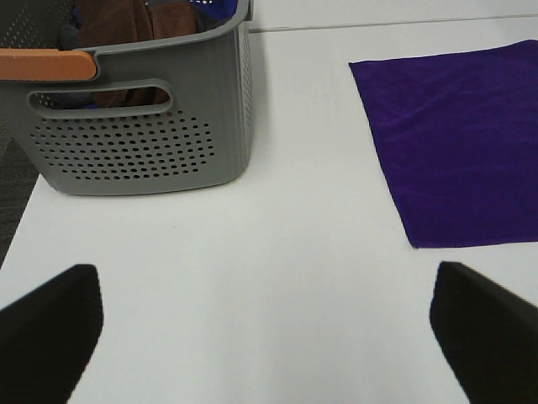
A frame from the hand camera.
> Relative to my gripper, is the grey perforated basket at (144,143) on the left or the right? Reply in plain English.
From the hand's current position, the grey perforated basket at (144,143) is to the left.
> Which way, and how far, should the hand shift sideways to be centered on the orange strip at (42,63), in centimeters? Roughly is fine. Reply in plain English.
I need to move sideways to line up with the orange strip at (42,63), and the move is 17 cm to the left.
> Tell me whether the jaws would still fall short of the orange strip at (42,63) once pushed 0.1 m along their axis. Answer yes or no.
Yes
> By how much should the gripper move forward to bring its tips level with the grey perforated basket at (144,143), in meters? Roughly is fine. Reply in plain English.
The fingertips would draw even with the grey perforated basket at (144,143) after a forward move of 0.29 m.
